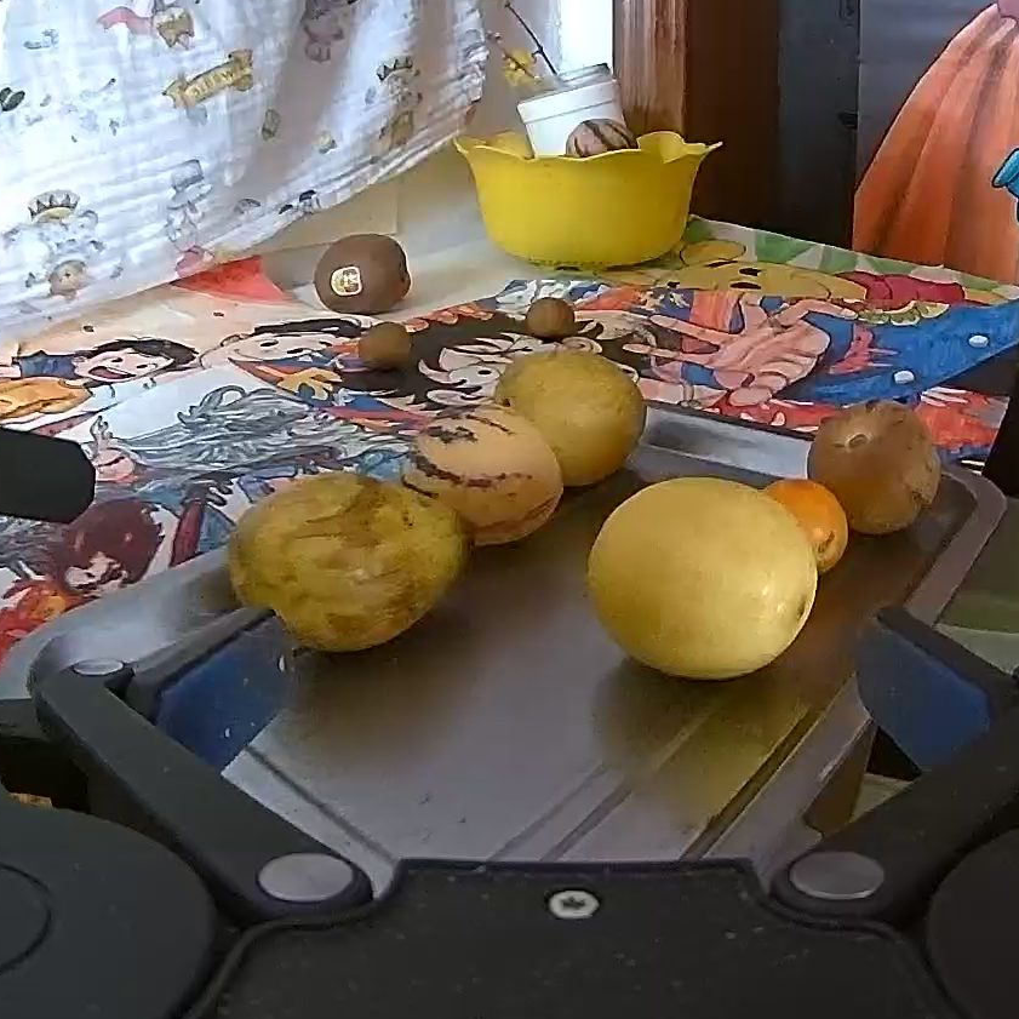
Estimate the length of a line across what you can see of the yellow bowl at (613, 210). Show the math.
Physical size: about 16.9 cm
Edge pixels: (479, 200), (691, 200)
Apparent size = 691 - 479 = 212 px
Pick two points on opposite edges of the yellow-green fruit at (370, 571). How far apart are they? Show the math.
Physical size: about 5.4 cm
Edge pixels: (268, 501), (427, 611)
Apparent size = sqrt((427 - 268)^2 + (611 - 501)^2) = 193 px
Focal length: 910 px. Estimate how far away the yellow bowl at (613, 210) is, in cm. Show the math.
Distance from the camera = focal length * physical size / apparent size = 910 * 16.9 / 212 = 72.5 cm
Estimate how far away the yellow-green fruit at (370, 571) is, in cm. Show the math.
Distance from the camera = focal length * physical size / apparent size = 910 * 5.4 / 193 = 25.5 cm
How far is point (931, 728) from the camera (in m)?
0.102
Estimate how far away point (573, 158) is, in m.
0.645
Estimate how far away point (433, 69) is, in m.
0.707
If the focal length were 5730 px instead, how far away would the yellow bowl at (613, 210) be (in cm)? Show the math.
Distance from the camera = focal length * physical size / apparent size = 5730 * 16.9 / 212 = 456.8 cm
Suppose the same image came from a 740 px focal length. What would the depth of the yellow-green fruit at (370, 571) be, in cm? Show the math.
Distance from the camera = focal length * physical size / apparent size = 740 * 5.4 / 193 = 20.7 cm
